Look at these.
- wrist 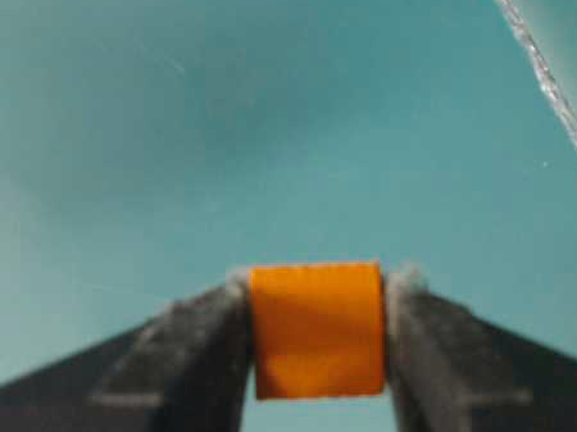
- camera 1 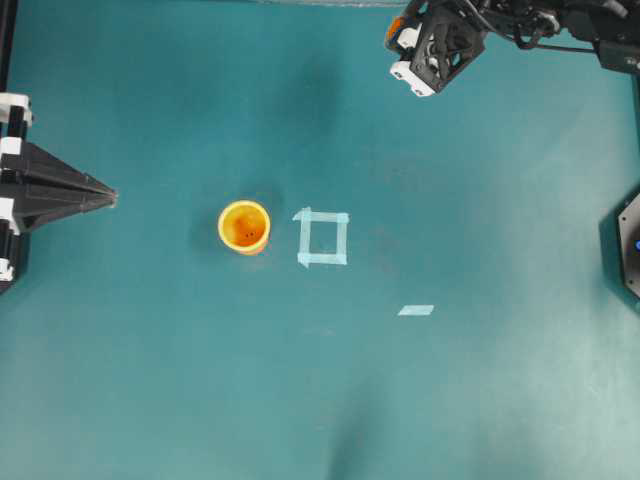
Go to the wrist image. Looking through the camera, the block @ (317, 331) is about 14.2 cm away.
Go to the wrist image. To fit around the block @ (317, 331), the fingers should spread 2.2 cm.
